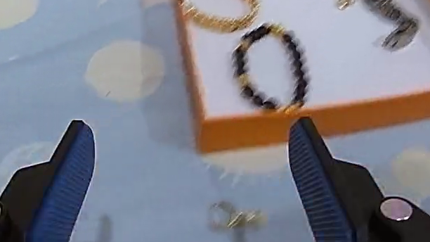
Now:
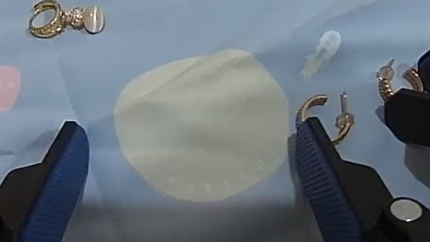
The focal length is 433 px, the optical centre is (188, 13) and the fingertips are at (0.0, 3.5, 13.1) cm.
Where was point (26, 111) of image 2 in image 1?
out of view
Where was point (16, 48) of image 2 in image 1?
[201, 236]
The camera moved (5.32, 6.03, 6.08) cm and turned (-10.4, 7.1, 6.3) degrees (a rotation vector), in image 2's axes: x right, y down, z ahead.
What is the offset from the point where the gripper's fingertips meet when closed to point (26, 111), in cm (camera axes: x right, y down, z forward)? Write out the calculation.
Same point in image 1: out of view, so can't triangulate
Estimated depth ≈ 13.0 cm
Right of the camera ≈ -5.2 cm
Down from the camera ≈ 3.2 cm
Offset = (right, down, depth) - fingertips = (-5.2, 3.2, 13.0) - (0.0, 3.5, 13.1) = (-5.2, -0.3, -0.1) cm
Between the fingers? no
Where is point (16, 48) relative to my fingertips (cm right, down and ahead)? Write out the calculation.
Same point in image 1: (201, 236)
Lens distortion: too large to triangulate
Estimated depth ≈ 14.5 cm
Right of the camera ≈ -6.1 cm
Down from the camera ≈ 1.2 cm
Offset = (right, down, depth) - fingertips = (-6.1, 1.2, 14.5) - (0.0, 3.5, 13.1) = (-6.1, -2.3, 1.4) cm
Between the fingers? no
